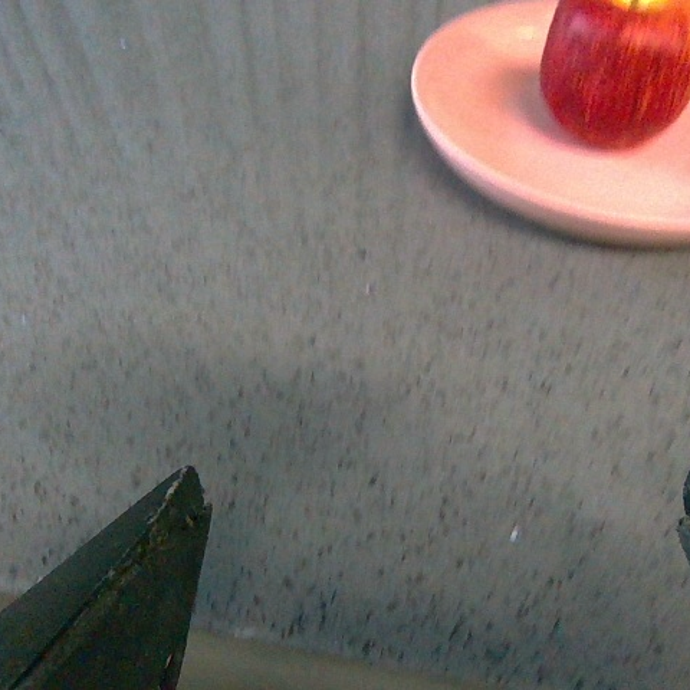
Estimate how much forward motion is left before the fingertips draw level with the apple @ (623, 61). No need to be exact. Approximately 19 cm
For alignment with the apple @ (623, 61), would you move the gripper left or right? Right
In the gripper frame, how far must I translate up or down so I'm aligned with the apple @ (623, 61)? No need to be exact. Up by 6 cm
